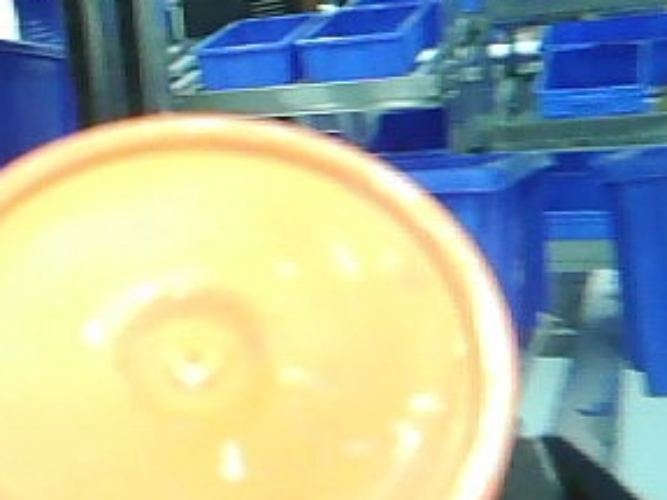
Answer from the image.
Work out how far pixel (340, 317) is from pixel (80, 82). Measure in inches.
47.6 inches
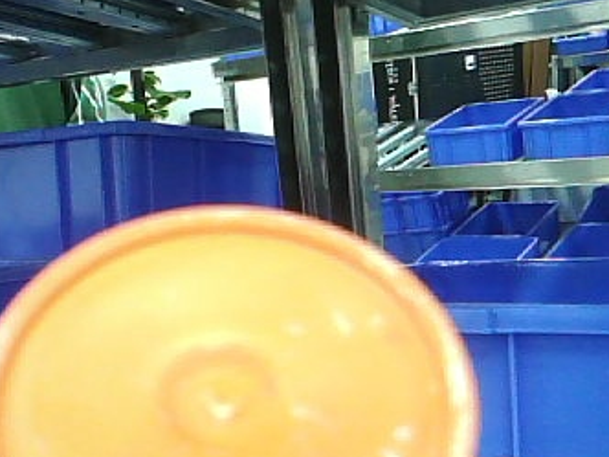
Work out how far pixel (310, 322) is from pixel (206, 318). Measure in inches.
0.4 inches
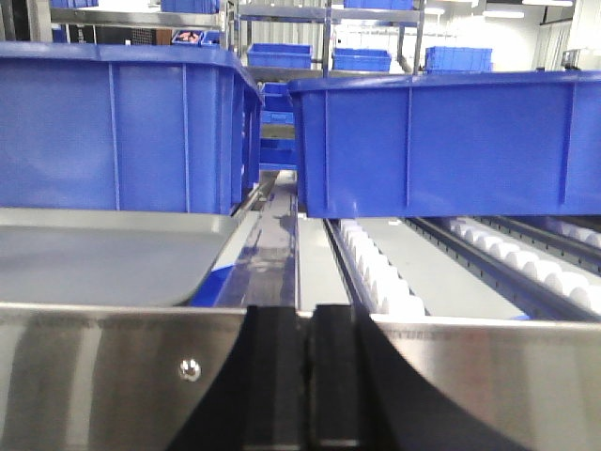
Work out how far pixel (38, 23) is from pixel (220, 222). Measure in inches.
27.9 inches
